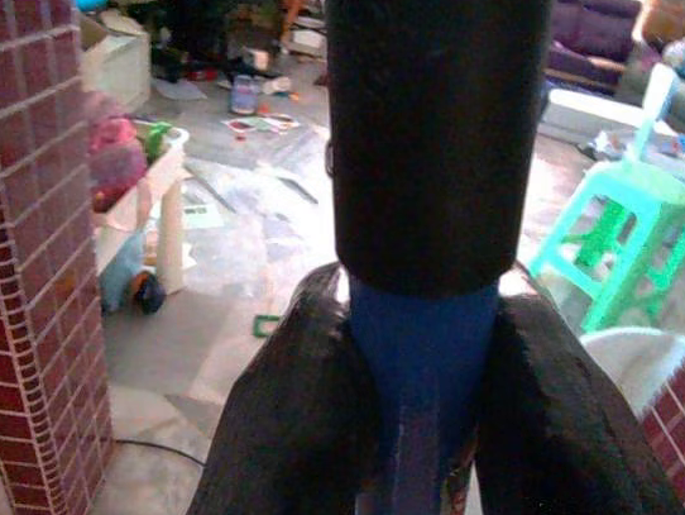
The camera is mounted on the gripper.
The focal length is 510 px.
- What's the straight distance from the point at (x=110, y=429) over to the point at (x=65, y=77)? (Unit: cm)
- Around 60.0 cm.
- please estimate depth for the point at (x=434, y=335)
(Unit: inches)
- Roughly 2.5 in from the viewpoint.
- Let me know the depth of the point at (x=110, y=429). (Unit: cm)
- Roughly 87.0 cm from the viewpoint.
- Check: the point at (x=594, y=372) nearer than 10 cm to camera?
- Yes
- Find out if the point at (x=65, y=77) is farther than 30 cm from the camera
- Yes
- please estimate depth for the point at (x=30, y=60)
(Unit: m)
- 0.442 m or so.
